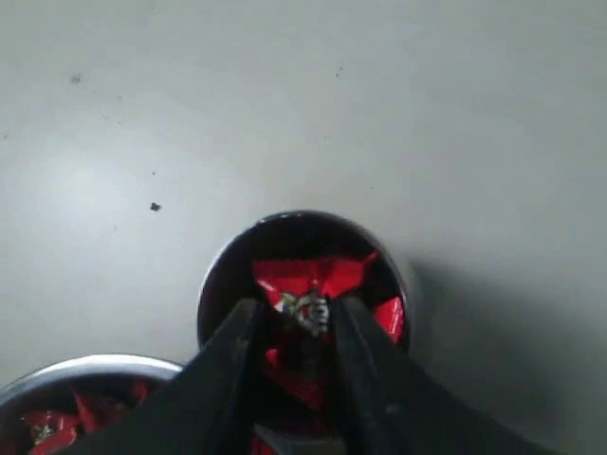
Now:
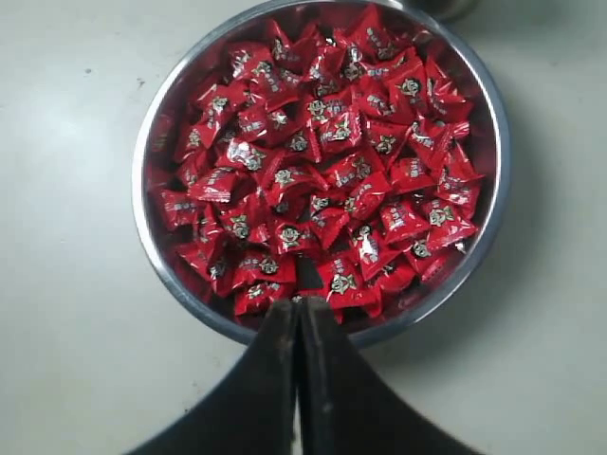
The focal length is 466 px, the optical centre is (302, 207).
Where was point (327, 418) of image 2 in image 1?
on the gripper
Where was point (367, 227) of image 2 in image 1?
out of view
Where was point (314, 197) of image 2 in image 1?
out of view
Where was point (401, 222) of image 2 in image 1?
out of view
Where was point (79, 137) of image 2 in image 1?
out of view
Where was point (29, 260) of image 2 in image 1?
out of view
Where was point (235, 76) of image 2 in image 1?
out of view
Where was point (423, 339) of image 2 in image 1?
out of view
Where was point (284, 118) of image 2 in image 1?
out of view
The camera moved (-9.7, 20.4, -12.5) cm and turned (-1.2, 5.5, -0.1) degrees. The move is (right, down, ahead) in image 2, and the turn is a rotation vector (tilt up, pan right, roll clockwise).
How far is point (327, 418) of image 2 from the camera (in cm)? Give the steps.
Same point in image 1: it moves with the camera, so can't triangulate
Estimated depth ≈ 6.7 cm
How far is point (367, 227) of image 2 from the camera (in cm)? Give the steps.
Same point in image 1: out of view, so can't triangulate
Estimated depth ≈ 29.2 cm
